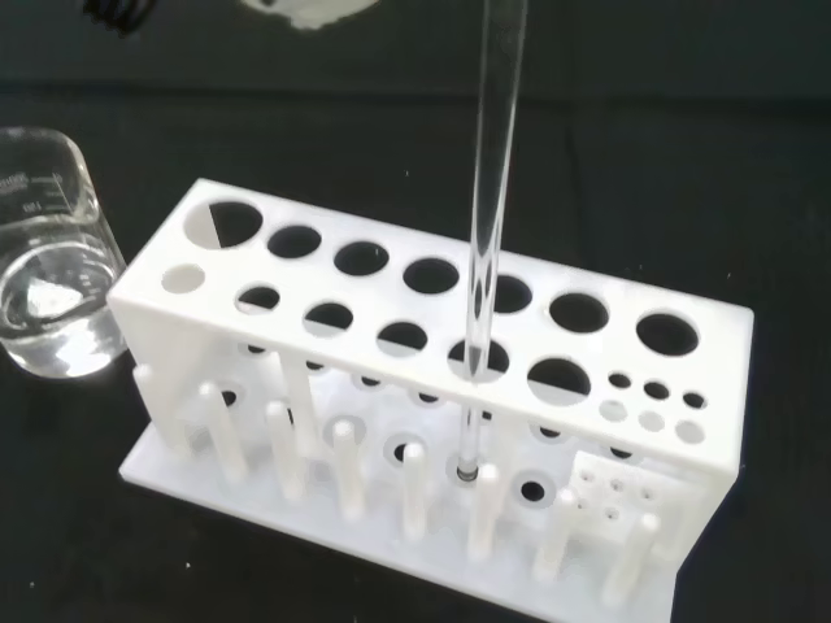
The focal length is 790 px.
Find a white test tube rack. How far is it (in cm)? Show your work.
Location: (290, 330)
Opposite edges: (128, 341), (731, 484)
Size in the image = sqrt((731 - 128)^2 + (484 - 341)^2) = 620 px
Real size: about 22.5 cm
Depth = focal length * real size / size in the image = 790 * 22.5 / 620 = 28.7 cm
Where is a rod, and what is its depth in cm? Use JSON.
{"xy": [503, 25], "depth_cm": 15.0}
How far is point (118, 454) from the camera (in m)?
0.348
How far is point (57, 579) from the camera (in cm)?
31.3
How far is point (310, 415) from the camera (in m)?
0.313
